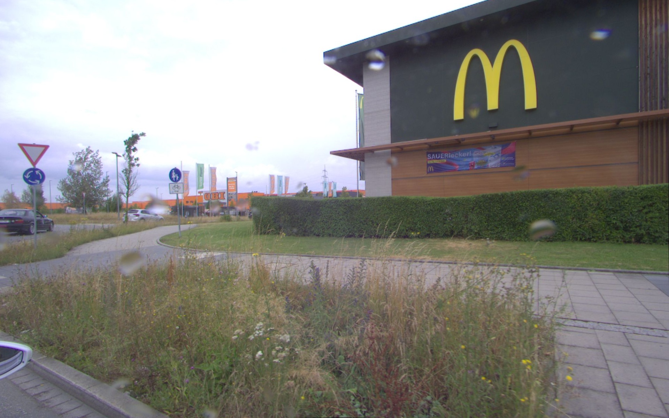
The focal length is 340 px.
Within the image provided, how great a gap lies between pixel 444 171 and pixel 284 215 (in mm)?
8001

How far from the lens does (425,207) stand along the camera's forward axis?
434 inches

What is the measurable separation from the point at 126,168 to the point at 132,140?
5.90ft

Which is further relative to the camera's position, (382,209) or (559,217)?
(382,209)

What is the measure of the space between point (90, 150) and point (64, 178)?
555 cm

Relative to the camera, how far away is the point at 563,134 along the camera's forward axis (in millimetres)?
14042

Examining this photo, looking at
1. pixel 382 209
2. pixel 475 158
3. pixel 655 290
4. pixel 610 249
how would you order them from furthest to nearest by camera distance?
pixel 475 158, pixel 382 209, pixel 610 249, pixel 655 290

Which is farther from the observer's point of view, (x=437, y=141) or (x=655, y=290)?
(x=437, y=141)

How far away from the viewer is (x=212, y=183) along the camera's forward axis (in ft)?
208

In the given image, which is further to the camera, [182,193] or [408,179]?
[408,179]

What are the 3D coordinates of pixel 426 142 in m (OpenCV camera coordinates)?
(4.30, -3.30, 16.08)

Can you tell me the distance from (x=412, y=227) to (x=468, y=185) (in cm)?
625

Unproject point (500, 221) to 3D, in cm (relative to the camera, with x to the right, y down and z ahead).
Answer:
(478, 17, 990)

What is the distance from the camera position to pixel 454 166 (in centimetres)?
1640

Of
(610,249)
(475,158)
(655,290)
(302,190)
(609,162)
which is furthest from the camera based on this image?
(302,190)

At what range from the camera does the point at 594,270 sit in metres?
5.76

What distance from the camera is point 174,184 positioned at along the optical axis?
14529 millimetres

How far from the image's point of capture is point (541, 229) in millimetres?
9343

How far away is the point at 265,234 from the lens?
51.1 ft

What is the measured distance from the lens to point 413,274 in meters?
6.22

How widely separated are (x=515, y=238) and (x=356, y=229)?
5163mm

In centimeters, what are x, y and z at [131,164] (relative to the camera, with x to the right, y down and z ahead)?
(-1316, -319, 2217)

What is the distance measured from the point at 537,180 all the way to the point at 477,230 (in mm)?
6400
